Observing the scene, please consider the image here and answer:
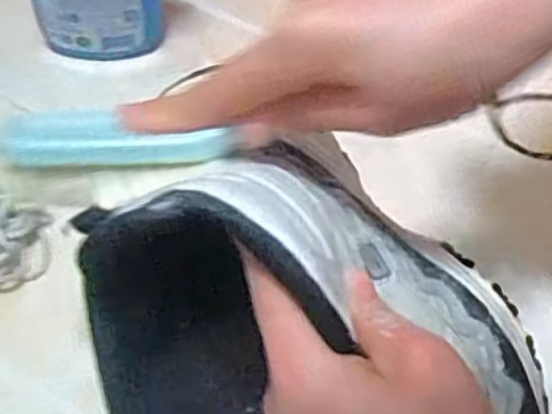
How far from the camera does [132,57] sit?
553 mm

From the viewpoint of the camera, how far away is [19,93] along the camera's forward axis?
53.0 centimetres

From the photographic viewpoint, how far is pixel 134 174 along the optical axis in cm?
27.2

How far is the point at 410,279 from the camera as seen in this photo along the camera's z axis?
1.032ft

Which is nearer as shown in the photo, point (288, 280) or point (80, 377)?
point (288, 280)

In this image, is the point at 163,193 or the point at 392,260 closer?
the point at 163,193

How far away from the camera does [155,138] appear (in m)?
0.27

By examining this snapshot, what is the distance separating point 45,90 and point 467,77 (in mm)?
377

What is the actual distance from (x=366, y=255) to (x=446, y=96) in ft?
0.28

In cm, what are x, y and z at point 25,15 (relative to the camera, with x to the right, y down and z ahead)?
(-19.0, -14.6, 56.5)

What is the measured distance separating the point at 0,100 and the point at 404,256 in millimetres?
338

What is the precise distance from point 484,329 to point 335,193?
0.10 metres

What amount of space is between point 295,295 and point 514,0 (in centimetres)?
11.4

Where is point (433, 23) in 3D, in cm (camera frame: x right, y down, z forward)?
(4.9, -5.7, 23.1)

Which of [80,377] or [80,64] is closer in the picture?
[80,377]

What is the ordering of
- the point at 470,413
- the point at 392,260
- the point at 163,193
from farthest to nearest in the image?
1. the point at 392,260
2. the point at 163,193
3. the point at 470,413

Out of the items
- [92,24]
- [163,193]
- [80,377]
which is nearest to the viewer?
[163,193]

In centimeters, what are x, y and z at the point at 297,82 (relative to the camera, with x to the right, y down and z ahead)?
(0.7, -4.1, 24.6)

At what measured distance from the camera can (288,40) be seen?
237 millimetres

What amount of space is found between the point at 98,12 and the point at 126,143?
275mm

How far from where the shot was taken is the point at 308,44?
23.6 cm

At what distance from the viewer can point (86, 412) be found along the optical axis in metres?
0.42

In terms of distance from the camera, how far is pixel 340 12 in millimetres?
232
